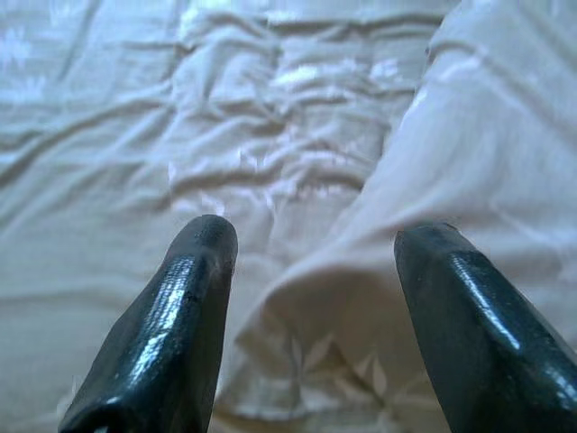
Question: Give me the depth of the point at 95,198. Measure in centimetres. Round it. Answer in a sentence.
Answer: The point at 95,198 appears at a camera distance of 38 cm.

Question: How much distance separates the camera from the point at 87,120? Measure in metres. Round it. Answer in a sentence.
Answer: In this image, the depth of the point at 87,120 is roughly 0.44 m.

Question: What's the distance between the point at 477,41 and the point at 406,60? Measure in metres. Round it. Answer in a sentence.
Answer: In the real scene, the point at 477,41 and the point at 406,60 are separated by 0.15 m, point to point.

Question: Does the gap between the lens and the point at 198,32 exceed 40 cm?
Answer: yes

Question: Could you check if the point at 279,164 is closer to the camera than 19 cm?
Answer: no

